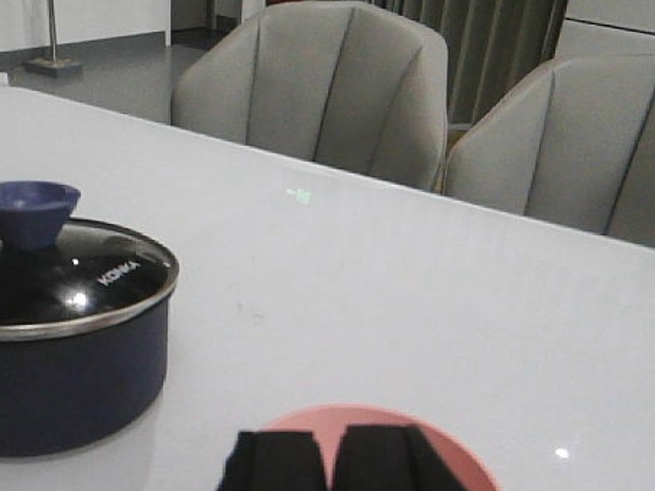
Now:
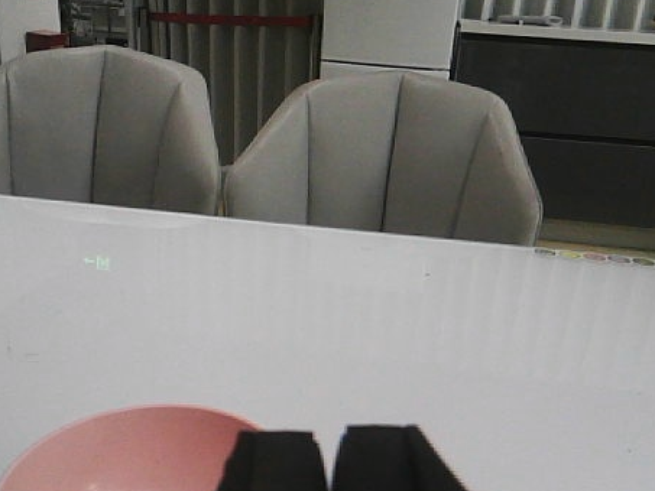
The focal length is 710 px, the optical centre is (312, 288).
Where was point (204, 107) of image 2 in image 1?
[441, 75]
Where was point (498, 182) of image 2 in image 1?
out of view
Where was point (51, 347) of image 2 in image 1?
[274, 312]
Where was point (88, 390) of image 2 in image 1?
[304, 363]
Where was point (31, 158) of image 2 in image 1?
[267, 106]
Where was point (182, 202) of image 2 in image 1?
[402, 170]
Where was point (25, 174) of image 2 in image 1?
[260, 121]
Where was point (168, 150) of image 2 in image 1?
[397, 115]
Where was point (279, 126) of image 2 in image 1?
[516, 103]
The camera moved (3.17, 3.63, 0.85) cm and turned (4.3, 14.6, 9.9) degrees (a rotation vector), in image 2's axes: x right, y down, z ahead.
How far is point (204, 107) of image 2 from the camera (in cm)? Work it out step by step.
Same point in image 1: (441, 75)
Lens distortion: small
Without the rotation = (441, 75) rotated by (-4.3, -14.6, -9.9) degrees = (226, 130)
Shift in y = 130 - 107 = 23 px
Pixels from centre = 130 - 288 = -158 px
Depth = (focal length * move down - pixels from centre * move ahead) / shift = (710 * 3.63 - (-158) * 0.85) / 23 = (2577.3 - (-134.3)) / 23 = 2711.6 / 23 = 117.9 cm
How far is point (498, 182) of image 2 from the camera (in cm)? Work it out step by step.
Same point in image 1: out of view, so can't triangulate
Estimated depth ≈ 104.1 cm
